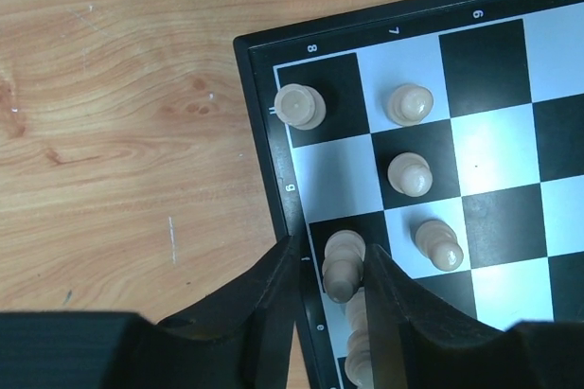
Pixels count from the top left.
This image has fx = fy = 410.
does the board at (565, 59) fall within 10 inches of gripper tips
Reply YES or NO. YES
